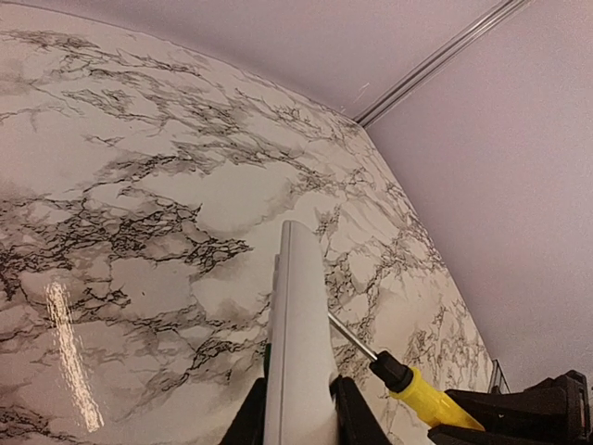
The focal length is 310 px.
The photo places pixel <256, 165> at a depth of 34.4 centimetres.
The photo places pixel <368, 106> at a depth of 78.0 centimetres.
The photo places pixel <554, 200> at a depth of 55.1 centimetres.
